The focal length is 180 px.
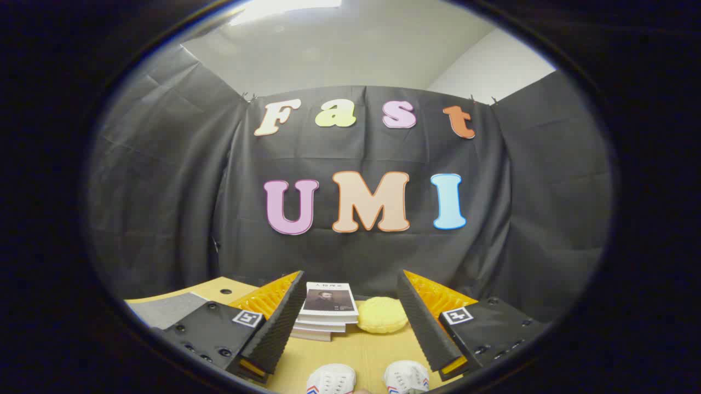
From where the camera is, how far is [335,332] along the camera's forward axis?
15.85 inches

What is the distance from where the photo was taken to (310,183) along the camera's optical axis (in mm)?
885

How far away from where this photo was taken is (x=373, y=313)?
1.380ft

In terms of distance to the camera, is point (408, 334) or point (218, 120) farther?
point (218, 120)

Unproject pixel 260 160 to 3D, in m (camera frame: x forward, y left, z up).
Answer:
(0.936, 0.556, 0.296)

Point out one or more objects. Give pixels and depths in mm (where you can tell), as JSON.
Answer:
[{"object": "wooden table", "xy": [350, 350]}, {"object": "yellow cushion", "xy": [381, 314], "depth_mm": 412}]

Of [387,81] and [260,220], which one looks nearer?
[260,220]

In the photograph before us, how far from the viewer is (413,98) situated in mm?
880

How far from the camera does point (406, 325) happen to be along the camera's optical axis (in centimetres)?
43.2

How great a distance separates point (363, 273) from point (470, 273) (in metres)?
0.570

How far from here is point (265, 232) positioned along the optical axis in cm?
88.1

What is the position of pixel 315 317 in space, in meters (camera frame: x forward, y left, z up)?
(0.377, 0.103, -0.344)

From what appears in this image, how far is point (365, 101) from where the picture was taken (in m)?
0.909

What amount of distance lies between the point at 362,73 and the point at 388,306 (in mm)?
1688

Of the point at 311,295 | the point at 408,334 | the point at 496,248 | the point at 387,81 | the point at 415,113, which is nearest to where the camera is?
the point at 408,334

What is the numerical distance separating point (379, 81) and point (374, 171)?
1.031 meters

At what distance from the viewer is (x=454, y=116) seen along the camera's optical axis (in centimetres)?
83.8

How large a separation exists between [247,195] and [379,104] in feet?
3.191
